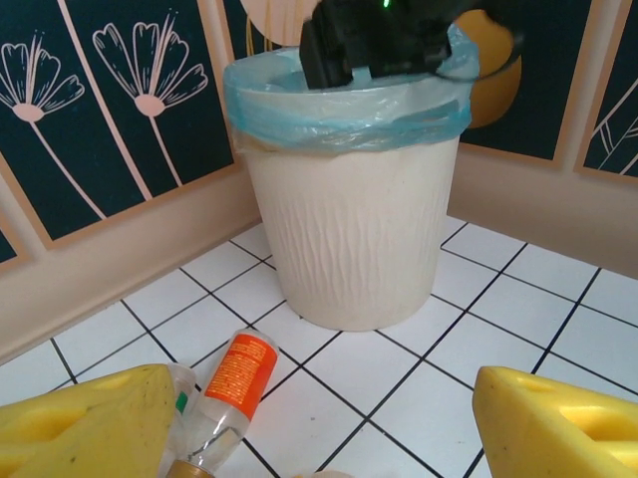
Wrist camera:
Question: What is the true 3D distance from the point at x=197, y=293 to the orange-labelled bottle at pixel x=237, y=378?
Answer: approx. 23.4 centimetres

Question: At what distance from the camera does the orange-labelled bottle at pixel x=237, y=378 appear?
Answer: approx. 38.7 centimetres

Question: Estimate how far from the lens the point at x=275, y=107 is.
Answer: approx. 33.6 centimetres

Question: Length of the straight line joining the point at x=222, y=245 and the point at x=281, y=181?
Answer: approx. 34.1 centimetres

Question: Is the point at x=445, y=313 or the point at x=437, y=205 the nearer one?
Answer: the point at x=437, y=205

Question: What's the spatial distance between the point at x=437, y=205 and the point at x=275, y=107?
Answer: approx. 20.0 centimetres

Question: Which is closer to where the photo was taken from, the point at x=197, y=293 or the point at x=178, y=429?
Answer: the point at x=178, y=429

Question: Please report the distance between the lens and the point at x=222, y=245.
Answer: approx. 69.2 centimetres

